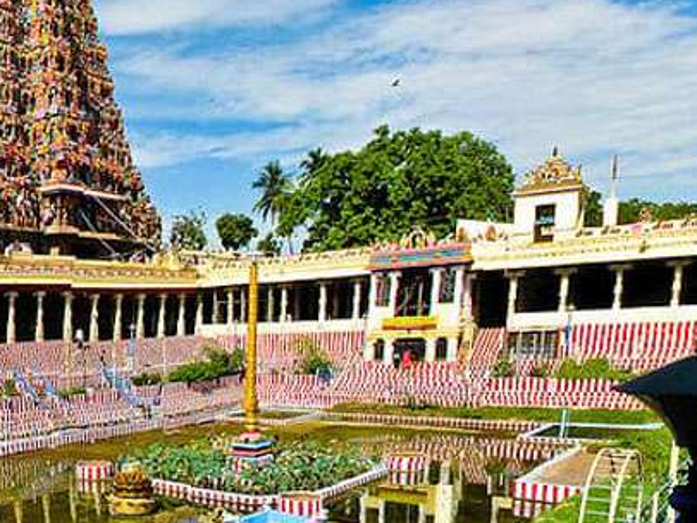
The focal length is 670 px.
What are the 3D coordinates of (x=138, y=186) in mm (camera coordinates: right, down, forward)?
(-17194, -6092, 52872)

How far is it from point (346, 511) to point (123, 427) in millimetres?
11146

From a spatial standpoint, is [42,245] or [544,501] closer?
[544,501]

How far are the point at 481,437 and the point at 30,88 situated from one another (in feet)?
132

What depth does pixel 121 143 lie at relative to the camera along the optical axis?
52607mm

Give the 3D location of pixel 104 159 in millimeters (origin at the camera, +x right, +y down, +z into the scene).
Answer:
(-18740, -7822, 49222)

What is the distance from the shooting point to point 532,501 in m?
16.0

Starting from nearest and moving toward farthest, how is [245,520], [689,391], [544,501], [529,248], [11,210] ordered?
1. [689,391]
2. [245,520]
3. [544,501]
4. [529,248]
5. [11,210]

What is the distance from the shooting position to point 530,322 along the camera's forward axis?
112 ft

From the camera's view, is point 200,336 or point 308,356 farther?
point 200,336

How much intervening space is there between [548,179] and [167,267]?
76.7 feet

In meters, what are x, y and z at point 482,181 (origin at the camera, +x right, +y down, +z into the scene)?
(8.81, -5.44, 47.38)

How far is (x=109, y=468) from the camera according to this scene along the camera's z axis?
1750 centimetres

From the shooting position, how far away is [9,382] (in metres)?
25.3

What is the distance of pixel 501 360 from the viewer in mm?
30887

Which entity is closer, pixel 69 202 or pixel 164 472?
pixel 164 472

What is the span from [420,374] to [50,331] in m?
23.8

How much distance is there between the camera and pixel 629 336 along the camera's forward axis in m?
31.6

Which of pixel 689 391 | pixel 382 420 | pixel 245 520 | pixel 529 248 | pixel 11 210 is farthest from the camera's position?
pixel 11 210

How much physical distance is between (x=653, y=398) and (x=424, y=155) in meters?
40.8

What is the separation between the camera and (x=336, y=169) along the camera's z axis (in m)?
46.7

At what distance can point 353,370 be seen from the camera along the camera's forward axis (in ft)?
104

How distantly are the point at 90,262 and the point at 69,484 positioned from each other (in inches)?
904
